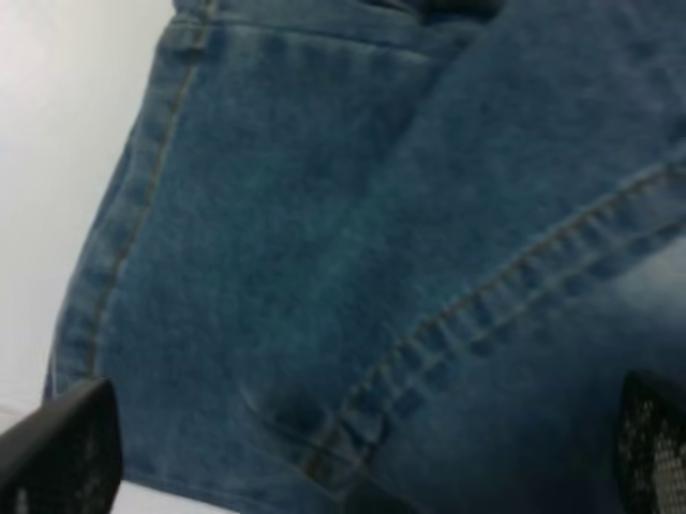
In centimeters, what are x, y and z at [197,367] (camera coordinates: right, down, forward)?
(-5.1, 3.8, 22.6)

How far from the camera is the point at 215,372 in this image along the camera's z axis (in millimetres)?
226

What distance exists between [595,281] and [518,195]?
0.136ft

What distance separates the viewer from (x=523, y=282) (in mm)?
220

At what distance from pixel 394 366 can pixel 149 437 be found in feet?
0.30

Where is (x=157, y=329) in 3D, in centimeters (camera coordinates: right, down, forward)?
(-6.5, 2.4, 22.6)

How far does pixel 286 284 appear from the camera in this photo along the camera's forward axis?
8.68 inches

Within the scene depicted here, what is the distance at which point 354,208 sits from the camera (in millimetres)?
218

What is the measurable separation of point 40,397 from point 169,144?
107 millimetres

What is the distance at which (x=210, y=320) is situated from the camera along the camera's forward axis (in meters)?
0.22

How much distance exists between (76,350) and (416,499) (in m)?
0.13

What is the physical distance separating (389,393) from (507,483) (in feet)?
0.19

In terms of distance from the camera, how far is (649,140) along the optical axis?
0.22m

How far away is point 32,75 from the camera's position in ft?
0.76

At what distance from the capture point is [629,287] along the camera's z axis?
230 mm

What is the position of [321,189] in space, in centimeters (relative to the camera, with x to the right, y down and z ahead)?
(-0.8, -2.3, 21.9)

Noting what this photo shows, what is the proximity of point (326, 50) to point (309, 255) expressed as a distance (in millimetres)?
67

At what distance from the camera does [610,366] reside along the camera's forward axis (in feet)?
0.78
